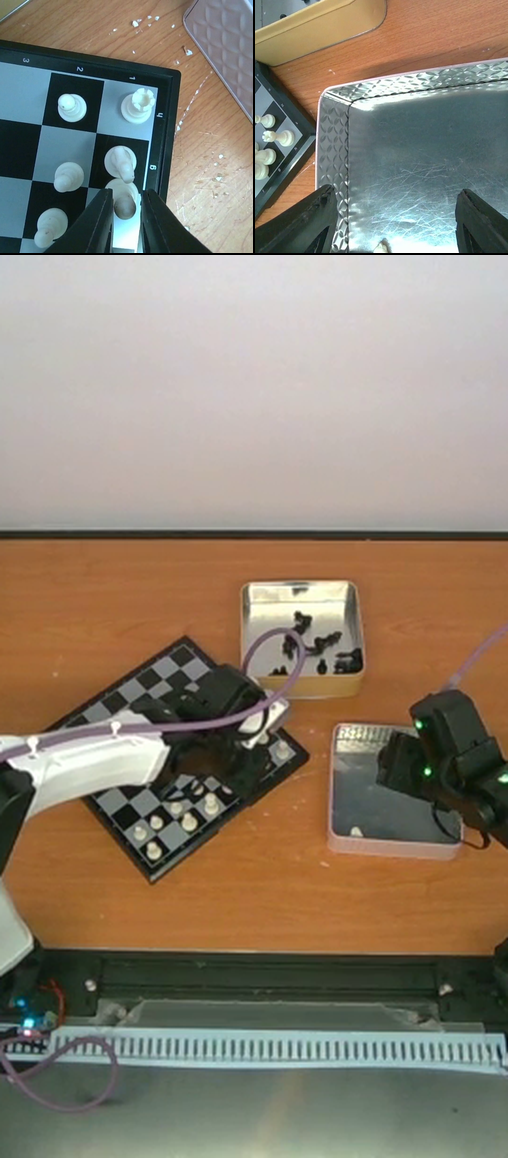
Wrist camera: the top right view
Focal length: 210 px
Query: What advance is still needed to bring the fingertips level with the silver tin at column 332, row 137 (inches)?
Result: The gripper's remaining advance to be level with the silver tin at column 332, row 137 is 3.6 in.
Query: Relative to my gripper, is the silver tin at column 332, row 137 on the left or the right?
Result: With respect to the fingers, the silver tin at column 332, row 137 is located on the left.
